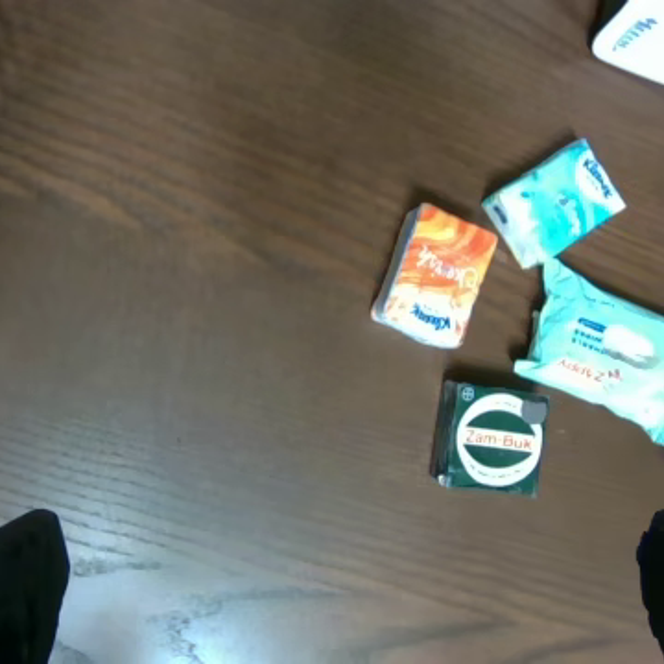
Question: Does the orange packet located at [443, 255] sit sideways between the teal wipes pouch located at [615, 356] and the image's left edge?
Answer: Yes

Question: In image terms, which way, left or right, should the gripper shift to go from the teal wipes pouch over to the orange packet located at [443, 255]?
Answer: Left

